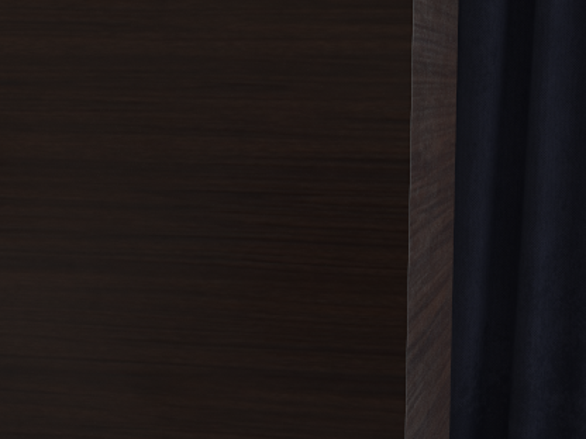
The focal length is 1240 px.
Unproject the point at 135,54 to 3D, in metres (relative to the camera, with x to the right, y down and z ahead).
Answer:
(-0.20, -0.22, 1.64)

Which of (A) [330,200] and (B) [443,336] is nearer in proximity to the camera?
(A) [330,200]

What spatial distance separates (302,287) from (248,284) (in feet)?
0.23

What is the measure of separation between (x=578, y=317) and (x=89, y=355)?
1754 millimetres

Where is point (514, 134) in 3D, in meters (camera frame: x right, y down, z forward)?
(0.58, -0.22, 3.19)

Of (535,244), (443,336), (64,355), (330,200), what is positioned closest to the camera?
(330,200)

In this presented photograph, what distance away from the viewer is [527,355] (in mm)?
3140

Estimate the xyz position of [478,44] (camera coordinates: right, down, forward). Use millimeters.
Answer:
(465, -441, 3086)

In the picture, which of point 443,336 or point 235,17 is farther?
point 443,336

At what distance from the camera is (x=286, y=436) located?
1.65 meters

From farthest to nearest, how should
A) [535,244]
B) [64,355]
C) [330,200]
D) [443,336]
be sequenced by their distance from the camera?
[535,244] → [443,336] → [64,355] → [330,200]

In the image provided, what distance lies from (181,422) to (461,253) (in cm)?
159

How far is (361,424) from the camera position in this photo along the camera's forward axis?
1.62 metres

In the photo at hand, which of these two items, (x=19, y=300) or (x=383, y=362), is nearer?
(x=383, y=362)

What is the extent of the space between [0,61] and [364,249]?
21.6 inches

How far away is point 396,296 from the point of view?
5.22ft

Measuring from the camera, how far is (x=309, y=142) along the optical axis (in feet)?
5.24

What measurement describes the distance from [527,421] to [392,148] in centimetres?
177

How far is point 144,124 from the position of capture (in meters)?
1.65

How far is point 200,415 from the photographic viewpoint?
167cm

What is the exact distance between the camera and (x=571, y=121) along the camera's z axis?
3.11m

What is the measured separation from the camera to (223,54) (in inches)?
63.5

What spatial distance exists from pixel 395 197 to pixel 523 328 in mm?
1654
